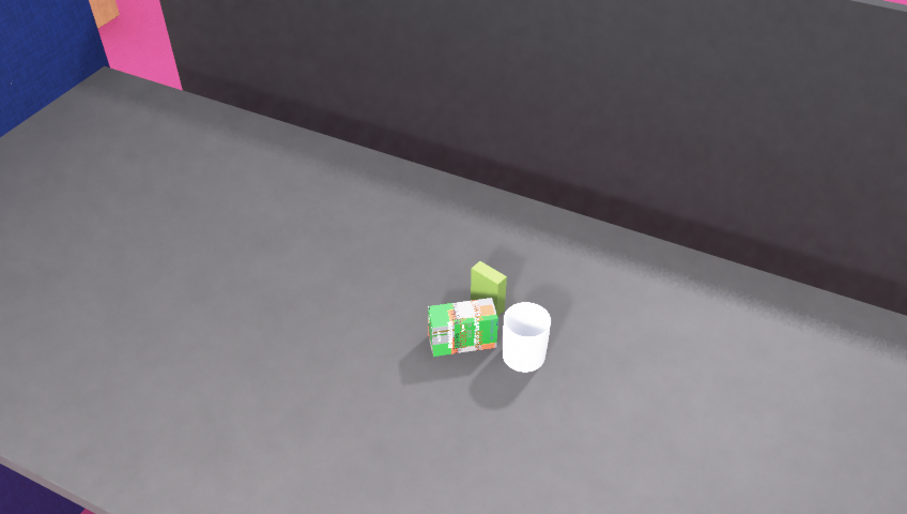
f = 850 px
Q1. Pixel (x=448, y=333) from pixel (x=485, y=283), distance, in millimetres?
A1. 93 mm

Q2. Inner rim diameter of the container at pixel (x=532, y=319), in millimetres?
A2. 57 mm

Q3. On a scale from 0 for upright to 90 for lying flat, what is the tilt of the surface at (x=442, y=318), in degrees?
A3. 90 deg

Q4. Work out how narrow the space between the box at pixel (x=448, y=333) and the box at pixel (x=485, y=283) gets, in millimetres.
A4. 17 mm

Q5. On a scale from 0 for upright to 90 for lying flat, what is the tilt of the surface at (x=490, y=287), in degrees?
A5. 1 deg

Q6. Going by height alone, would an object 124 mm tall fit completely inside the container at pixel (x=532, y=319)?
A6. no

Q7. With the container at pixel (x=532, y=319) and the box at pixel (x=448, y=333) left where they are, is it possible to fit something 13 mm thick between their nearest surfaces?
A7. no

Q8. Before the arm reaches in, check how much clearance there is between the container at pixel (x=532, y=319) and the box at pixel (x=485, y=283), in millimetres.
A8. 43 mm

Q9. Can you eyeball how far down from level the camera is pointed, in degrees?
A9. 44 deg

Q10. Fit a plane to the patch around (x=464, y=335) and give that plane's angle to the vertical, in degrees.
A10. 0 deg

